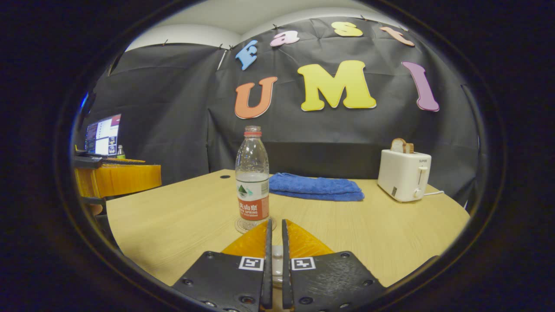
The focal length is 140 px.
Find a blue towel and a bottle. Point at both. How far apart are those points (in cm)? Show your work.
Blue towel: at (340, 190), depth ~ 40.5 cm
Bottle: at (251, 160), depth ~ 22.9 cm
Gap across the image ~ 26.5 cm
Depth gap = 40.5 - 22.9 = 17.6 cm
Distance = sqrt(gap across the image**2 + depth gap**2) = sqrt(26.5**2 + 17.6**2) = 31.8 cm
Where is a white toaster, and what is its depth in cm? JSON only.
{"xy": [396, 168], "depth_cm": 32.2}
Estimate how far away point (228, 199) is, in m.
0.412
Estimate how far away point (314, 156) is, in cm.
62.2
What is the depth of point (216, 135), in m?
0.895
